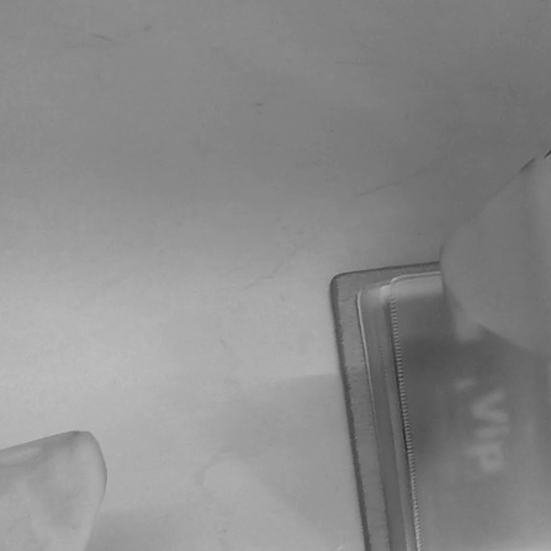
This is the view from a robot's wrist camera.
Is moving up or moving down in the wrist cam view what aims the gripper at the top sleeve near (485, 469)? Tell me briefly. Down, as the camera sees it.
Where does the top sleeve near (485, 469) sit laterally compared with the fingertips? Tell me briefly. Looks like 4.4 cm to the right.
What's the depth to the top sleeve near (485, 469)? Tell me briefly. About 14.9 cm from the camera.
